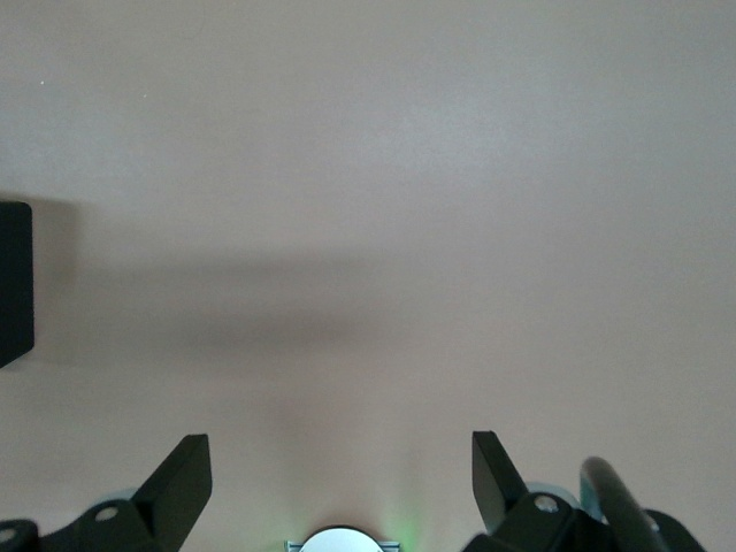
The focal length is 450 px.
Please verify whether the lens is less than 170 cm from the spot at pixel (74, 498).
[A] No
[B] Yes
Answer: [B] Yes
Looking at this photo, what's the depth of the spot at pixel (638, 438)?
[A] 20.4 cm
[B] 37.0 cm
[C] 67.1 cm
[D] 121.6 cm
Answer: [C] 67.1 cm
Depth difference? the spot at pixel (383, 461) vs. the spot at pixel (682, 116).
[A] 5.4 cm
[B] 11.6 cm
Answer: [B] 11.6 cm
What's the depth of the spot at pixel (713, 484) in this frame?
[A] 68.1 cm
[B] 98.8 cm
[C] 143.2 cm
[D] 207.7 cm
Answer: [A] 68.1 cm
What's the camera depth reading for the spot at pixel (691, 335)?
[A] 44.9 cm
[B] 63.7 cm
Answer: [B] 63.7 cm
distance camera the spot at pixel (472, 500)
[A] 22.8 cm
[B] 70.4 cm
[C] 40.0 cm
Answer: [B] 70.4 cm
